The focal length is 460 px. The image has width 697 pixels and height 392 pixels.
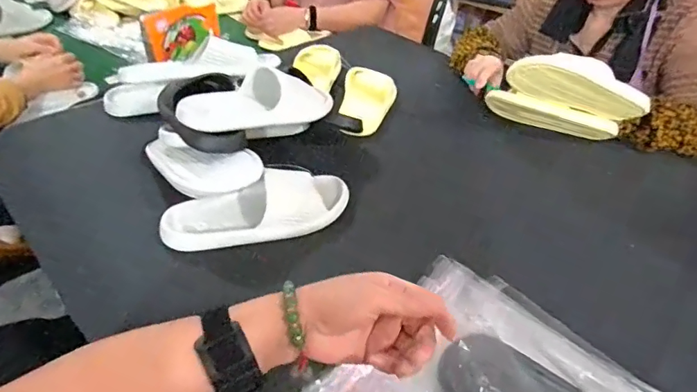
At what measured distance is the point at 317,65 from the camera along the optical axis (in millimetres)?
1015

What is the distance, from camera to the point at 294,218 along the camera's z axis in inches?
25.36

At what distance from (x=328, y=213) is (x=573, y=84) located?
0.466m

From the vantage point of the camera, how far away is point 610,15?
991 mm

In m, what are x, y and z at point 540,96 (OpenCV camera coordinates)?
(0.340, -0.176, 0.822)

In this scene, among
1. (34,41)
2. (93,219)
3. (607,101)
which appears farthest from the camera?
(34,41)

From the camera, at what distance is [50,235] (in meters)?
0.875

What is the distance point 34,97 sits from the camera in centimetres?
99.3

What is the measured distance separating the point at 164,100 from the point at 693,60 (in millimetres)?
977

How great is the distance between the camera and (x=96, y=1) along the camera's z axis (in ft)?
4.757

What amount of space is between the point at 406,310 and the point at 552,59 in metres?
0.559

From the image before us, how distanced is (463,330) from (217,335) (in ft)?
0.892

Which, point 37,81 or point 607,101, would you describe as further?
point 37,81

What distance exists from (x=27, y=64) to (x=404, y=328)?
1.052 m

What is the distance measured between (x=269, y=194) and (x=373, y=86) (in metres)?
0.413

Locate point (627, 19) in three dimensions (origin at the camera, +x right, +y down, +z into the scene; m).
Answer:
(0.586, -0.372, 0.973)

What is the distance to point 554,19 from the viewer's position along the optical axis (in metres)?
1.110

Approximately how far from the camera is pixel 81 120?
85.9 cm

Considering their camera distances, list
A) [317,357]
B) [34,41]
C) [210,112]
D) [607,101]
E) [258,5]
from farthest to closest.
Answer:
[258,5] > [34,41] > [607,101] > [210,112] > [317,357]

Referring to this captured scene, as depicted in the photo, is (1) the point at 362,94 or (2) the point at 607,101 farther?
(1) the point at 362,94

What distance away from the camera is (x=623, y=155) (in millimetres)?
960

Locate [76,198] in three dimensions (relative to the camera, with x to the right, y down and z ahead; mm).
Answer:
(-512, 5, 872)

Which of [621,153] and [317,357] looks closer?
[317,357]
